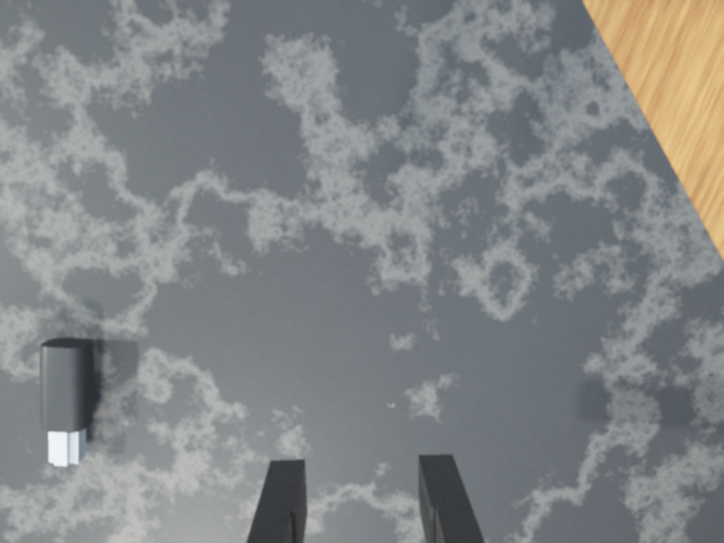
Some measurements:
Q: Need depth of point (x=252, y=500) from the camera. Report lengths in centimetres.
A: 23.3 cm
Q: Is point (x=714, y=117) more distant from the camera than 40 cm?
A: Nope
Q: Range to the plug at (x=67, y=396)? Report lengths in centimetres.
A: 20.8 cm
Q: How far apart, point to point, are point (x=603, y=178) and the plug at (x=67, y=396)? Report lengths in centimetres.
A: 23.5 cm
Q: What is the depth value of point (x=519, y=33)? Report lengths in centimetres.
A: 21.0 cm
